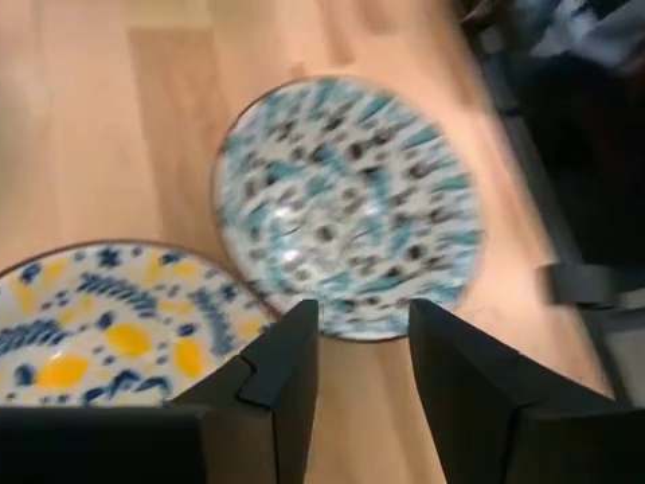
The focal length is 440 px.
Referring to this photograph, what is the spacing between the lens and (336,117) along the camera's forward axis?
21.3 cm

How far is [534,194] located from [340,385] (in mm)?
192

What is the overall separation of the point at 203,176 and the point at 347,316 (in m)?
0.105

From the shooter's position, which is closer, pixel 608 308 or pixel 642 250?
pixel 608 308

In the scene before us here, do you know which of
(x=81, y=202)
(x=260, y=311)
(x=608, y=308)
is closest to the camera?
(x=260, y=311)

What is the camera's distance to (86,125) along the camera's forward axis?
0.215m

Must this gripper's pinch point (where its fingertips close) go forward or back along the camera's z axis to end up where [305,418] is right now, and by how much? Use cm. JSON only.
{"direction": "back", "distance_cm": 2.5}

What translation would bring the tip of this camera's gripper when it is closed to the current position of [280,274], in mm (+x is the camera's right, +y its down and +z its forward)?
(-31, -5, 98)

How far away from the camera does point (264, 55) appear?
26.4cm

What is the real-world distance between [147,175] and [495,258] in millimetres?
206

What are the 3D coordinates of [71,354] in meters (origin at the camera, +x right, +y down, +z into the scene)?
(-0.101, 0.045, 0.174)

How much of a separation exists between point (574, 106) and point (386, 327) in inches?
10.75

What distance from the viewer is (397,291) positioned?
208 millimetres

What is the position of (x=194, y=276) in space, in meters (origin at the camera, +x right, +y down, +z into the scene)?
(-0.047, 0.012, 0.158)

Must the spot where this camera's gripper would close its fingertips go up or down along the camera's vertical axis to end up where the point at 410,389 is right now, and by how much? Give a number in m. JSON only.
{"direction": "down", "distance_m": 0.056}

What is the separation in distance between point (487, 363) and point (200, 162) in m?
0.192

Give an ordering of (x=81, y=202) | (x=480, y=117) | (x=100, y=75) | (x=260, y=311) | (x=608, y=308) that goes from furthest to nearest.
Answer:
(x=480, y=117) > (x=608, y=308) > (x=100, y=75) > (x=81, y=202) > (x=260, y=311)

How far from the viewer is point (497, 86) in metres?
0.319

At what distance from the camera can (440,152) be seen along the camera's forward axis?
211mm

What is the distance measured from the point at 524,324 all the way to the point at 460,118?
143 millimetres

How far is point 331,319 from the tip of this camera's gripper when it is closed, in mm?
67

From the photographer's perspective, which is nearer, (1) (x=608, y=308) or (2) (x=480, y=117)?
(1) (x=608, y=308)

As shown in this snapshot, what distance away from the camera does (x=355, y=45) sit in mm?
292

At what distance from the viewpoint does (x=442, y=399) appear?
0.276 ft

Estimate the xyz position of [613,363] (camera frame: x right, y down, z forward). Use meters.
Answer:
(0.184, 0.077, 0.270)

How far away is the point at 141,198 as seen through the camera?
21.2 centimetres
